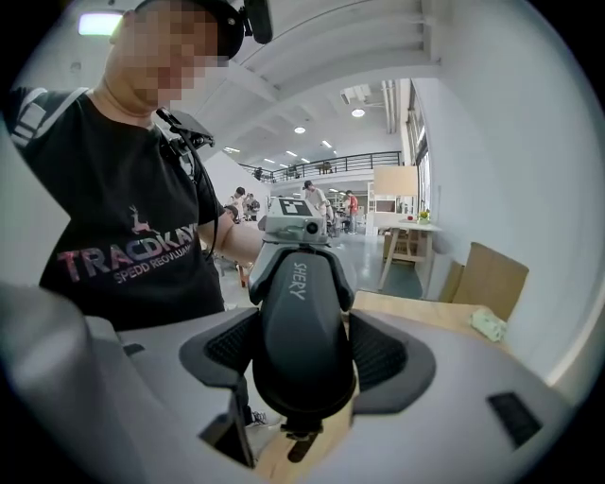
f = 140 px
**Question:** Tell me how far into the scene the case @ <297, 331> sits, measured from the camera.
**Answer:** 8.8 cm.

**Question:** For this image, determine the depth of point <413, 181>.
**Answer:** 230.9 cm.

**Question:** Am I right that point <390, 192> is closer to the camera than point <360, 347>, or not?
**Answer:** No.

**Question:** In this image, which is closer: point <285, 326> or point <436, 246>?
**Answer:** Point <285, 326>.

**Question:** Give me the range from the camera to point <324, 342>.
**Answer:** 8.4 cm.

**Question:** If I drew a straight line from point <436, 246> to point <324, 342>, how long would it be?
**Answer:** 151.9 cm.

